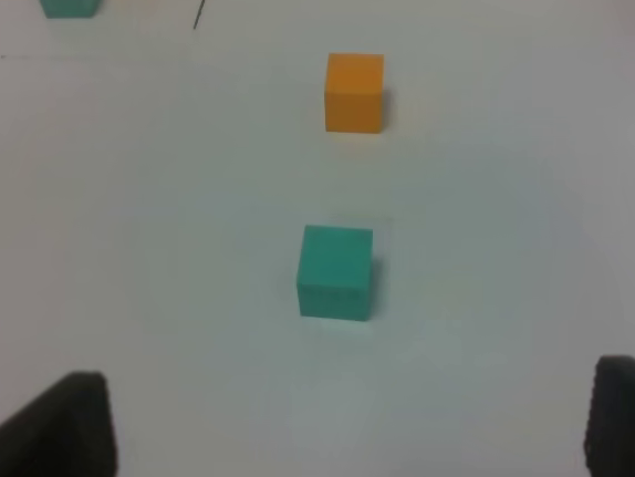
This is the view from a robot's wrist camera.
Input: How long would a straight line from the point at (323,146) to the point at (112,434) be (centimetres)?
Output: 37.5 cm
Input: By how much does the camera's distance to the point at (30,45) exceed its distance to the point at (193,435) (centimetres)?
Output: 21.2 cm
Input: Need depth of the point at (612,8) from the camera. I need it in centimetres.
Output: 56.2 cm
Input: Which object lies further away from the lens, the point at (65,50) or the point at (397,416)?
Output: The point at (65,50)
